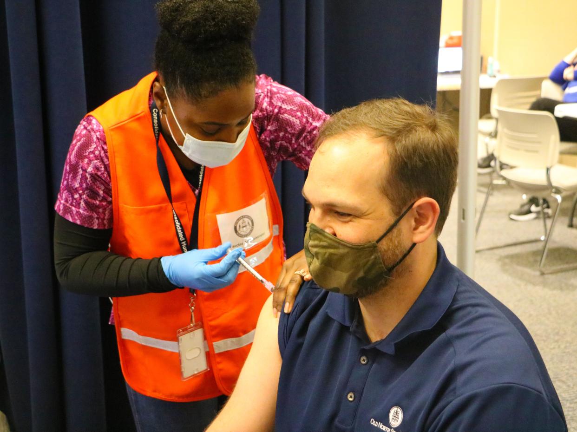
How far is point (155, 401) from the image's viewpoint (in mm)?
1468

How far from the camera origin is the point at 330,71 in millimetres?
2043

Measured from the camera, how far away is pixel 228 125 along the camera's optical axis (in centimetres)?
121

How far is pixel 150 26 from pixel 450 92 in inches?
187

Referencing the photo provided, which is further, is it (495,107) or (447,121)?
(495,107)

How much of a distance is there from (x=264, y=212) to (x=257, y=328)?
337mm

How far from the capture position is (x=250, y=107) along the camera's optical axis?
47.6 inches

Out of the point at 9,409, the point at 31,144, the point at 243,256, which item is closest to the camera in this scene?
the point at 243,256

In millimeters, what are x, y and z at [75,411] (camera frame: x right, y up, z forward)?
(-736, -677, 1882)

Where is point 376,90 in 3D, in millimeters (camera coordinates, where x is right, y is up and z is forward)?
(334, 480, 2080)

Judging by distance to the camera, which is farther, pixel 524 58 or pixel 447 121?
pixel 524 58

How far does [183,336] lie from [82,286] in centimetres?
29

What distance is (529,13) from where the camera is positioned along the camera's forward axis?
5.93m

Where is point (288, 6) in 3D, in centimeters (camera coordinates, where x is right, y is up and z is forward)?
(0, 70, 181)

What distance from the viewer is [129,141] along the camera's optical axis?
1.29m

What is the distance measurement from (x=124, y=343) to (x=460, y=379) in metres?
0.93

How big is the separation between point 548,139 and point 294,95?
2445 millimetres

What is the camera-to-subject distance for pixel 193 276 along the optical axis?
125cm

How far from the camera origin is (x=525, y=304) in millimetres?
3199

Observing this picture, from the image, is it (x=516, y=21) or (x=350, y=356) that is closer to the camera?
(x=350, y=356)

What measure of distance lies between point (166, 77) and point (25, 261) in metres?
0.90

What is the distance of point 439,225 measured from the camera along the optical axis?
3.44 feet

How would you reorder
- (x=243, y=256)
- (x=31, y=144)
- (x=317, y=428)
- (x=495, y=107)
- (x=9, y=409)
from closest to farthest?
(x=317, y=428)
(x=243, y=256)
(x=31, y=144)
(x=9, y=409)
(x=495, y=107)
